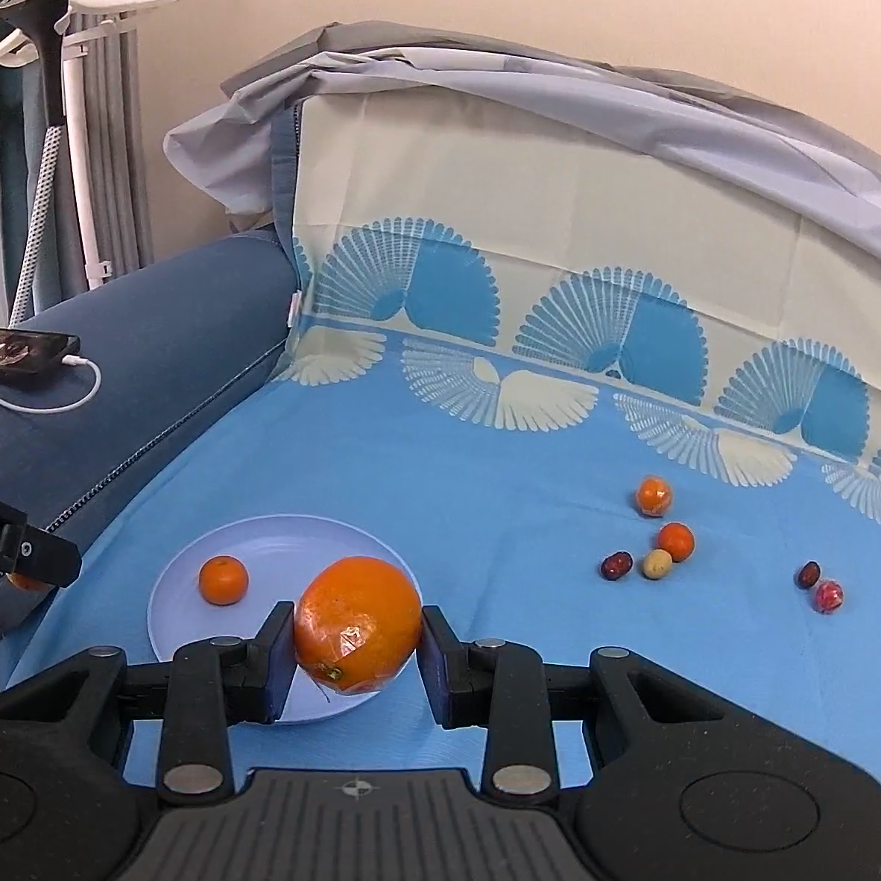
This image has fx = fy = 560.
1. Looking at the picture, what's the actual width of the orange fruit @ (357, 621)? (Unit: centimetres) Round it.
about 3cm
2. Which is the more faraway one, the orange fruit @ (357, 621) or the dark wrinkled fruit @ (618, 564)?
the dark wrinkled fruit
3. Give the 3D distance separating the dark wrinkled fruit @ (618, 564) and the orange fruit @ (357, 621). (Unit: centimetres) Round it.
about 39cm
